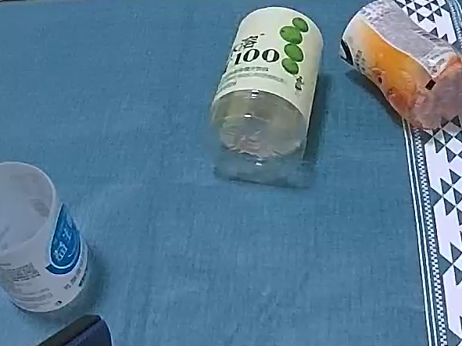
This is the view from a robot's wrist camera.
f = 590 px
- If you trim the photo inward from its right edge, which gets cut off first, the white bottle at pixel <265, 96> or the white cup at pixel <12, 222>? Answer in JSON.
- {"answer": "the white bottle"}
- Which way in the image would the white cup at pixel <12, 222> need to slide to cover the white bottle at pixel <265, 96>, right or left? Answer in JSON.
- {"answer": "right"}
- Would a line sliding down from the top of the photo reach the white cup at pixel <12, 222> before the white bottle at pixel <265, 96>? Answer in JSON.
- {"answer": "no"}
